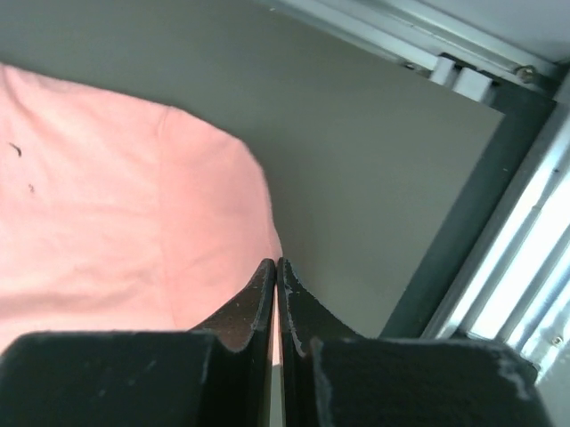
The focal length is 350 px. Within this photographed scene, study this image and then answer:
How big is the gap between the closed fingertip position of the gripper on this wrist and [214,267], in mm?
129

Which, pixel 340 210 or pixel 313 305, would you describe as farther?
pixel 340 210

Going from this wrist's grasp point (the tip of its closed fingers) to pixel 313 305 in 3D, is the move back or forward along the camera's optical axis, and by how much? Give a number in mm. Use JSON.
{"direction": "back", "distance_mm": 55}

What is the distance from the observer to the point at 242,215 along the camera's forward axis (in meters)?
0.255

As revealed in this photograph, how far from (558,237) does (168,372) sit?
0.303 metres

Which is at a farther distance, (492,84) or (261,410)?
(492,84)

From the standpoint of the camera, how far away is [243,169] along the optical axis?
0.247 m

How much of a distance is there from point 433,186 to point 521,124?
0.263ft

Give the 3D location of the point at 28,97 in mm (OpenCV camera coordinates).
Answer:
(-182, -84, 244)

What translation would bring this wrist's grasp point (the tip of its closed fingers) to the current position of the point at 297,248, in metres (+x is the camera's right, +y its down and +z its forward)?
(0.013, 0.004, 0.115)

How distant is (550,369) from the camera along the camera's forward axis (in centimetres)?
26.7

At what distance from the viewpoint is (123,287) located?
0.909 feet

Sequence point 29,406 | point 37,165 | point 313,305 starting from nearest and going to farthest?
point 29,406, point 313,305, point 37,165

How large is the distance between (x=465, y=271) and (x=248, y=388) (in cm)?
26.2

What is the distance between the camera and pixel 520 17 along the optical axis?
0.236m

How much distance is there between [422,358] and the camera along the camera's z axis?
3.2cm

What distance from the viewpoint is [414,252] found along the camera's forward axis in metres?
0.259

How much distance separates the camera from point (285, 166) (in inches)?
9.88

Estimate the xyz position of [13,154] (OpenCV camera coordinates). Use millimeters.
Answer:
(-202, -46, 257)

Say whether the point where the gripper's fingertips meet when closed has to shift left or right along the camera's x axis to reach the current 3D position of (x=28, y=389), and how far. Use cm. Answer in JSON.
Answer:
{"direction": "left", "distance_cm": 1.9}

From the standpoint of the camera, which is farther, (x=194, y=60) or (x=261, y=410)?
(x=194, y=60)

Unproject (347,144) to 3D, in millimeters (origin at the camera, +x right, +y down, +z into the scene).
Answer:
(44, -51, 246)

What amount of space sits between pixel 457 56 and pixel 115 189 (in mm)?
275

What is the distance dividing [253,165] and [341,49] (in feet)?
0.321

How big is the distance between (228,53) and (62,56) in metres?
0.118

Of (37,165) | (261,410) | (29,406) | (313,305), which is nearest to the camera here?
(29,406)

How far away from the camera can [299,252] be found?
264 mm
